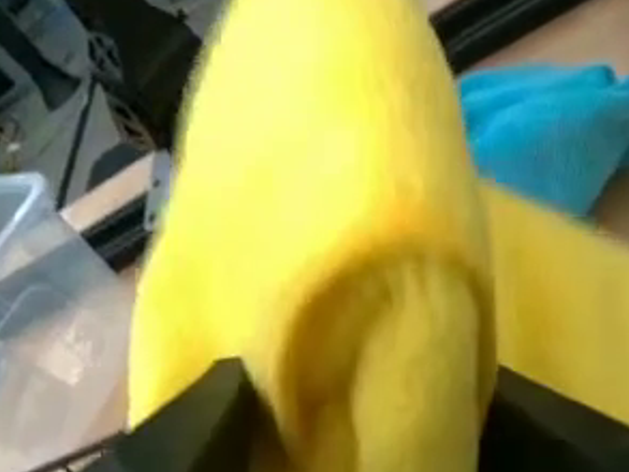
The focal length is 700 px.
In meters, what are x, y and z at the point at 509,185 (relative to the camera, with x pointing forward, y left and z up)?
(0.384, -0.106, 0.027)

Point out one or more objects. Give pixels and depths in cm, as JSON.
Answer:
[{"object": "yellow towel", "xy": [355, 350], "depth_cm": 8.6}]

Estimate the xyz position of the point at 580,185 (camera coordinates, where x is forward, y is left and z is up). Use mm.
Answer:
(379, -142, 26)

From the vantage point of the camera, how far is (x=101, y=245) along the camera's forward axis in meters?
0.69

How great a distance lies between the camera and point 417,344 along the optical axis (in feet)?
0.27

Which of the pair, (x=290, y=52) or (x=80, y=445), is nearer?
(x=290, y=52)

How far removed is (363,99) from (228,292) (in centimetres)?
3.3

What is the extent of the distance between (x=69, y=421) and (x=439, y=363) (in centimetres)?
49.5

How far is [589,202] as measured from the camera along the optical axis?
0.39 metres

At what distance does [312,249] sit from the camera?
8.5cm

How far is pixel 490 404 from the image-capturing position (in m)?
0.09

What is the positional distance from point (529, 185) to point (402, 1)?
29.6 cm

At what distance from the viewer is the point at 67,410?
514mm

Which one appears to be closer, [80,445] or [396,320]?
[396,320]

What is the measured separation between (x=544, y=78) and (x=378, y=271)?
1.246ft

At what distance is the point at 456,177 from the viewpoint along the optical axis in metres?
0.09

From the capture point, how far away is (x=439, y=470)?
8.2cm

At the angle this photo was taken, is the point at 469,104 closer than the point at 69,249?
Yes
